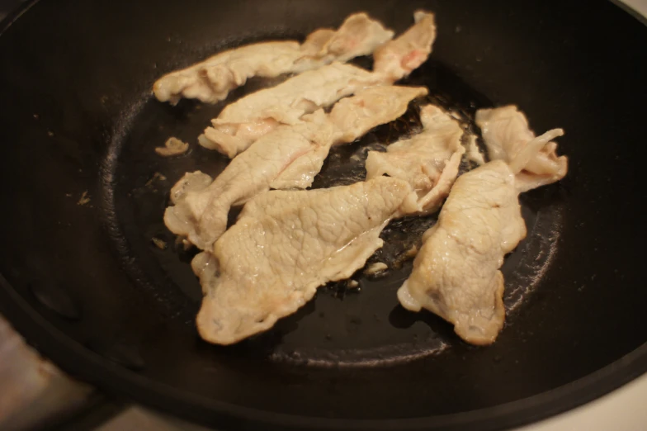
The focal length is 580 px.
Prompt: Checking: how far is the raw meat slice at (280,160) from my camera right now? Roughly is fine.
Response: About 9 inches.

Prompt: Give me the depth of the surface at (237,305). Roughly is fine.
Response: About 8 inches.

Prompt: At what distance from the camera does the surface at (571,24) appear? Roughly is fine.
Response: About 10 inches.

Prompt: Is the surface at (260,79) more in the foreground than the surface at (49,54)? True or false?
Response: False.

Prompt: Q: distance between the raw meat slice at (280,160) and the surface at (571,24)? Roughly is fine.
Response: About 6 inches.

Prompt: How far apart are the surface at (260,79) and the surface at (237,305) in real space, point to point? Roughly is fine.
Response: About 5 inches.

